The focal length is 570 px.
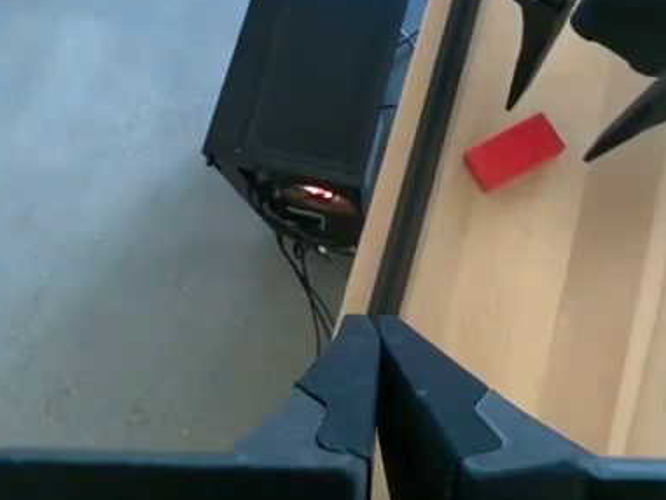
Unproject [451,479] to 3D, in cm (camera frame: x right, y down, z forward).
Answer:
(1.3, 2.5, 6.1)

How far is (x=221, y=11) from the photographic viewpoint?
1384mm

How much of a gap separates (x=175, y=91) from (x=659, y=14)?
4.069 feet

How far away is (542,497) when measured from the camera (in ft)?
0.136

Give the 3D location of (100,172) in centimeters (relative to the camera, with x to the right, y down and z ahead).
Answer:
(-55.0, -18.4, 132.6)

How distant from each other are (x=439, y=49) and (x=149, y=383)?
1.035 m

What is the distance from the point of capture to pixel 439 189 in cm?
39.5

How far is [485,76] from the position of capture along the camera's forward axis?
40.8 centimetres

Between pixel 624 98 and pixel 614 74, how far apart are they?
0.064ft

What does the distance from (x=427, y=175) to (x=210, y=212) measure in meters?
0.958

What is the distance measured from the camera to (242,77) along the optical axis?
2.642ft

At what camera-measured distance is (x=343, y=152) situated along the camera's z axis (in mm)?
768

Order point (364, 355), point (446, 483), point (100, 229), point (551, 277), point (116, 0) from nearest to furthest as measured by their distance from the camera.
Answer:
1. point (446, 483)
2. point (364, 355)
3. point (551, 277)
4. point (100, 229)
5. point (116, 0)

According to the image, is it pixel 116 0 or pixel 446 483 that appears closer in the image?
pixel 446 483

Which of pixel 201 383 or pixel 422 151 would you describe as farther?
pixel 201 383

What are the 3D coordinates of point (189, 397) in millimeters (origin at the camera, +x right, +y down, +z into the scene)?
(-305, 314, 1200)

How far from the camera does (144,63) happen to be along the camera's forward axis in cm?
137.5

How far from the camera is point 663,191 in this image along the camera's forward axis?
380mm

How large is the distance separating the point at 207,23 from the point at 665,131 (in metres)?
1.226

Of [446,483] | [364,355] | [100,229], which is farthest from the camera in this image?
[100,229]

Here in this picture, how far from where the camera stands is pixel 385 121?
2.649 feet

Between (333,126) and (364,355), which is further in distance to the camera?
(333,126)

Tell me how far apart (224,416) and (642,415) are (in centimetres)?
96.4
